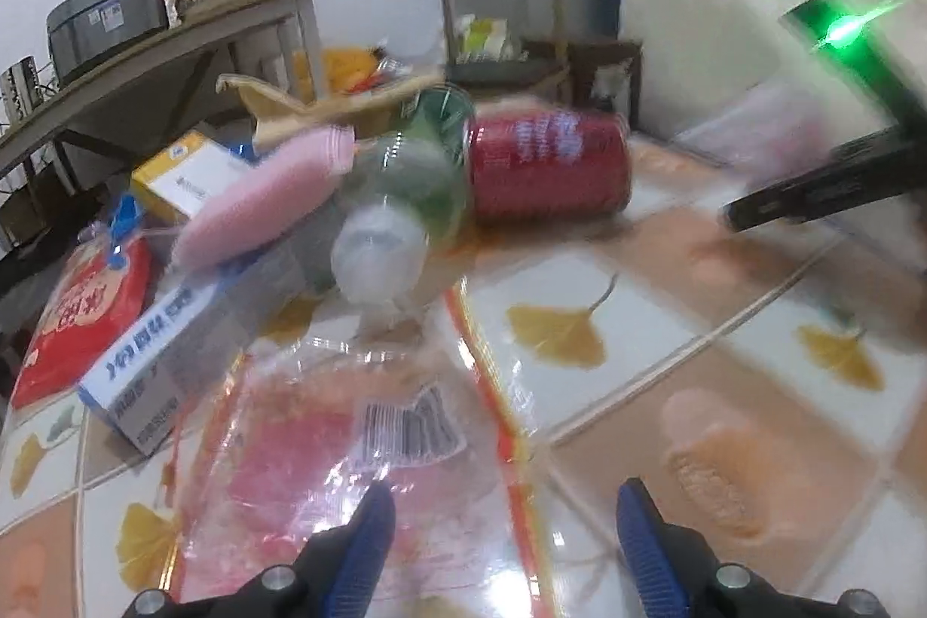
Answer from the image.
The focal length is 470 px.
I'm curious how wide the barcode label is.
Answer: For the barcode label, the width is 3.7cm.
How far is the barcode label from where the picture was taken?
Answer: The camera is separated from the barcode label by 17.2cm.
